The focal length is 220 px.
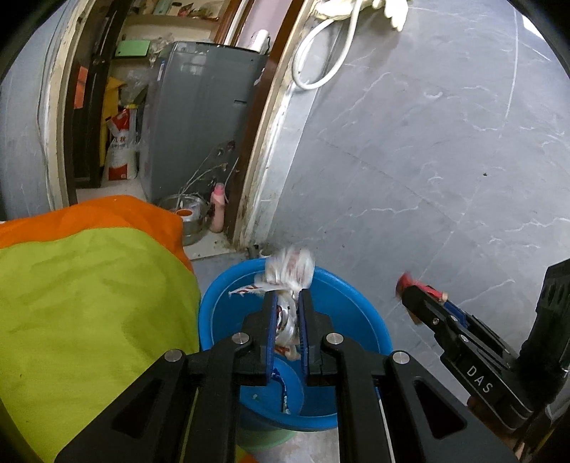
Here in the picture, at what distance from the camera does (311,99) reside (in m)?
0.653

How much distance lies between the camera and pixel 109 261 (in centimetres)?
13.0

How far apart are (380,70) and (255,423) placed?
790 millimetres

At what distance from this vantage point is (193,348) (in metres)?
0.165

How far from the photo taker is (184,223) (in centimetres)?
81.5

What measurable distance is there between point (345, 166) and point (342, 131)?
0.376ft

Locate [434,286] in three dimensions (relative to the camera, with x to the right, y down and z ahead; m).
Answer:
(0.375, 0.118, 0.452)

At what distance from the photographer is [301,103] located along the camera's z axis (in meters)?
0.652

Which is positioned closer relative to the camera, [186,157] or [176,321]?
[176,321]

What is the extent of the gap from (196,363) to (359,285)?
2.107 ft

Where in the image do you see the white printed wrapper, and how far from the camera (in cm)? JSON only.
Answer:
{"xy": [289, 269], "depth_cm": 13.4}

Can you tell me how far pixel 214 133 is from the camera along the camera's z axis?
0.909 metres

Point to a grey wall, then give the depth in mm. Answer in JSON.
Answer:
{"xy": [427, 160], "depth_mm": 425}

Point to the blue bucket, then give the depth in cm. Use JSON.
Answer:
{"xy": [359, 310], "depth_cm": 33.4}

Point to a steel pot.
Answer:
(185, 218)

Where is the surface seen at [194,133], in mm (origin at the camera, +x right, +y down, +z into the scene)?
(-420, -487, 852)

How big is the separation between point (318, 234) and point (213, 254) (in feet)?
1.486

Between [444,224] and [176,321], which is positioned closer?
[176,321]

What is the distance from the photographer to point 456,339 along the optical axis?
0.293 ft

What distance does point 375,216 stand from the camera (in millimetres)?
571

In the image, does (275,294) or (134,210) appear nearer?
(275,294)
